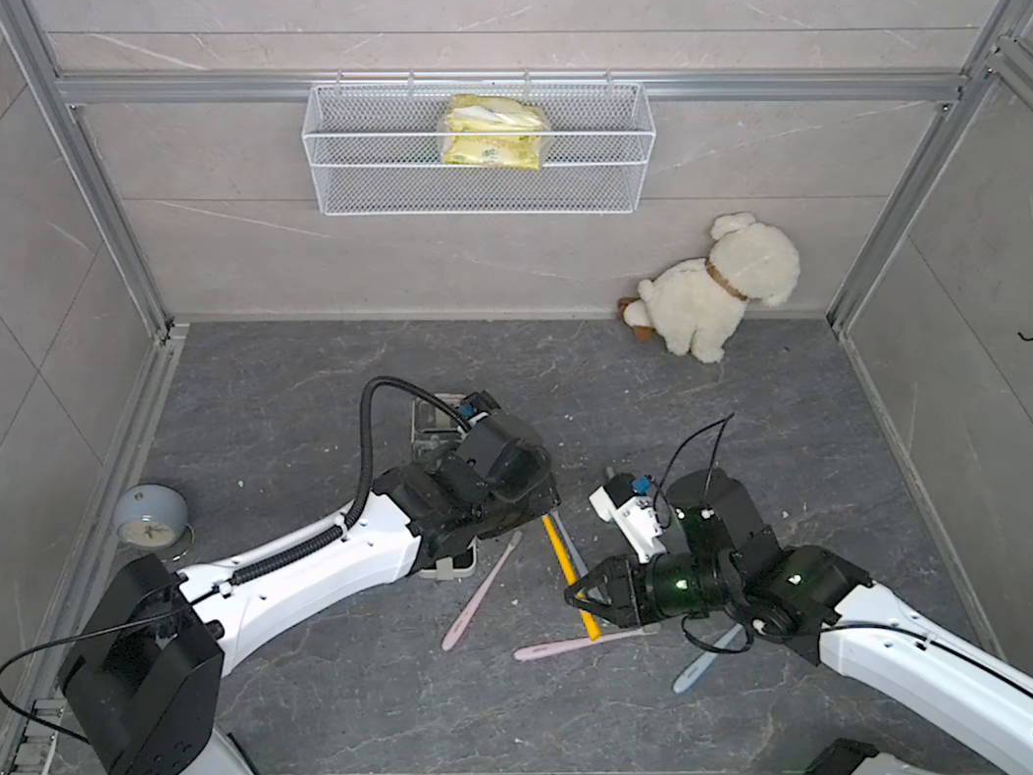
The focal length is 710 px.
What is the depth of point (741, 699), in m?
0.842
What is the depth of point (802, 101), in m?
0.969
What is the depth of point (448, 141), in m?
0.895
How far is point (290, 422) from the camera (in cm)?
109.1
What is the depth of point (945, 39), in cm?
91.7
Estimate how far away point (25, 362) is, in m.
0.921
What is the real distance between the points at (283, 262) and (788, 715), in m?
0.940
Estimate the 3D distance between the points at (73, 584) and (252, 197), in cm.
60.7
